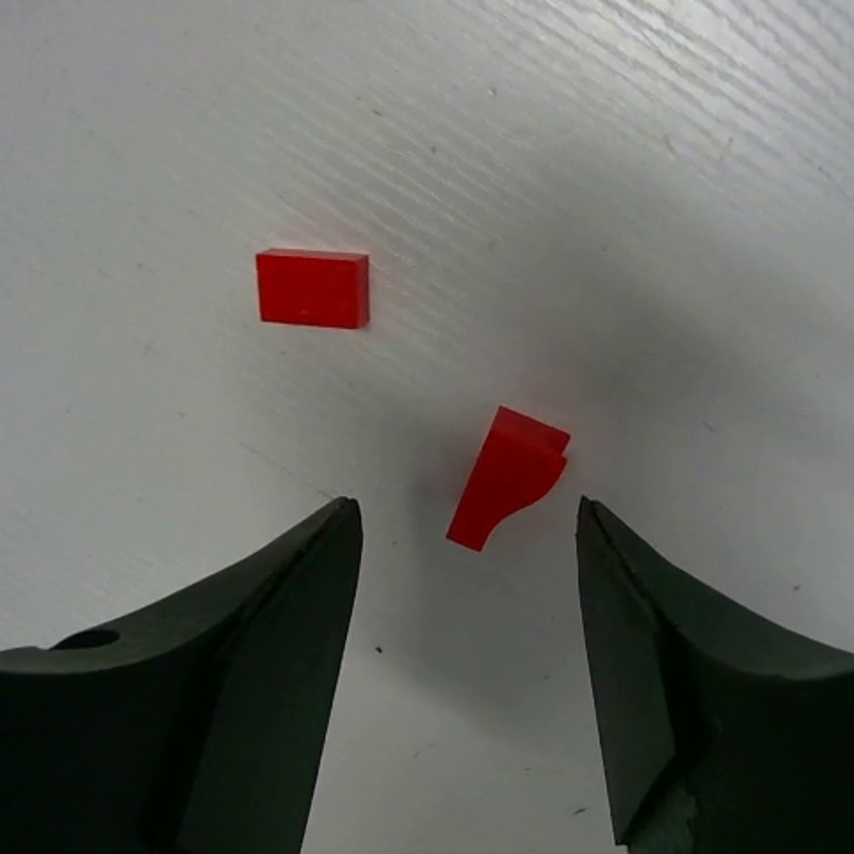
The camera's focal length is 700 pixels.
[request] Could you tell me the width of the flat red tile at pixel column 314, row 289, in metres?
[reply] 0.017 m
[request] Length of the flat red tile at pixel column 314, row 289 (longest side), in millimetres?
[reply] 25 mm
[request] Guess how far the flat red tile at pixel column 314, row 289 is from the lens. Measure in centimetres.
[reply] 15.9 cm
